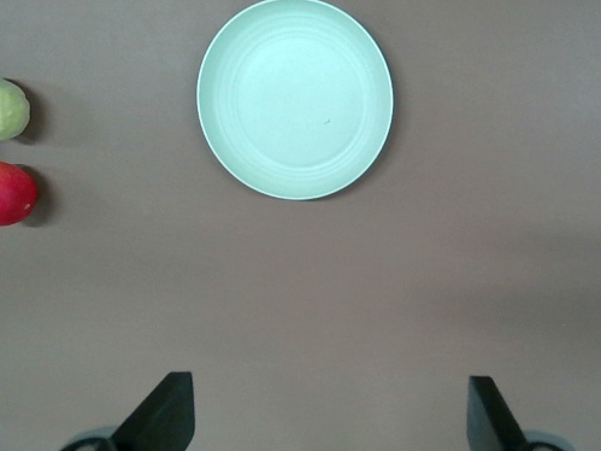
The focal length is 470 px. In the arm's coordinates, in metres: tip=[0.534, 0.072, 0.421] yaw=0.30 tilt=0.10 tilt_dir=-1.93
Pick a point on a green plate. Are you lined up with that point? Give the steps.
Green plate: at (294, 86)
Spot straight below the gripper: (374, 195)
Offset right in the image ≈ -0.093 m
Offset up in the image ≈ 0.132 m
Image right, in the arm's axes = (cos(yaw), sin(yaw)) = (cos(0.30), sin(0.30)) = (0.955, 0.296)
Image up, in the arm's axes = (-sin(yaw), cos(yaw)) = (-0.296, 0.955)
Move = offset right × image right + offset up × image up = -0.093 × (0.955, 0.296) + 0.132 × (-0.296, 0.955) = (-0.128, 0.099) m
Target = tip + move = (0.534, 0.072) + (-0.128, 0.099) = (0.406, 0.171) m
Distance to move = √((-0.128)² + 0.099²) = 0.162 m
Lined up (within 0.02 m)? 0.162 ≥ 0.02, so no
